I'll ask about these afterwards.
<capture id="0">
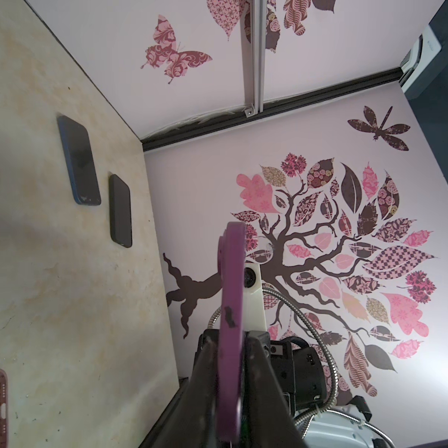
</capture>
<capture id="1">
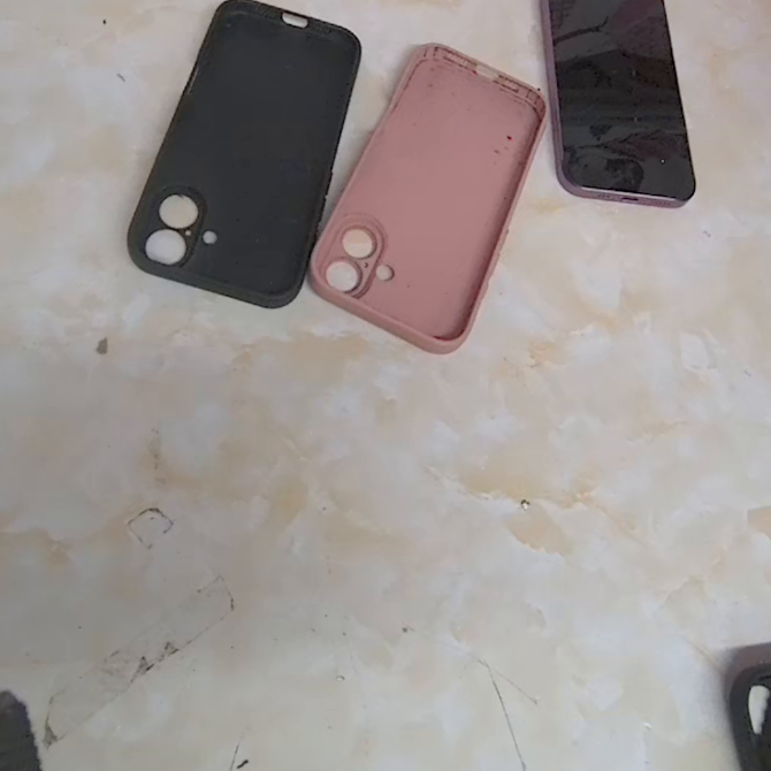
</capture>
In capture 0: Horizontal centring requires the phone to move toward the right.
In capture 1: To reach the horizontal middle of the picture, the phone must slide left.
